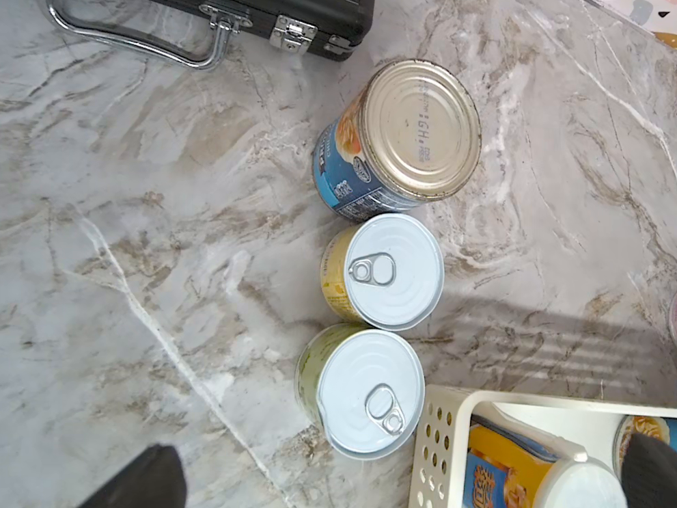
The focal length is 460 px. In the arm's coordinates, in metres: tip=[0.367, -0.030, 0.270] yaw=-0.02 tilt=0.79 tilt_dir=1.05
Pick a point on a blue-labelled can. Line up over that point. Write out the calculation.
Blue-labelled can: pixel (395, 155)
Where the gripper would land: (242, 354)
Gap right in the image: about 0.066 m
Gap up in the image: about 0.111 m
Image right, in the arm's axes = (cos(yaw), sin(yaw)) = (cos(-0.02), sin(-0.02)) = (1.000, -0.020)
Image up, in the arm's axes = (-sin(yaw), cos(yaw)) = (0.020, 1.000)
Move = gap right * image right + gap up * image up = 0.066 * (1.000, -0.020) + 0.111 * (0.020, 1.000) = (0.068, 0.110) m
Target = tip + move = (0.367, -0.030) + (0.068, 0.110) = (0.435, 0.080) m
Length of the move = sqrt(0.068^2 + 0.110^2) = 0.129 m
Lined up before moving (within 0.02 m)? 0.129 >= 0.02, so no
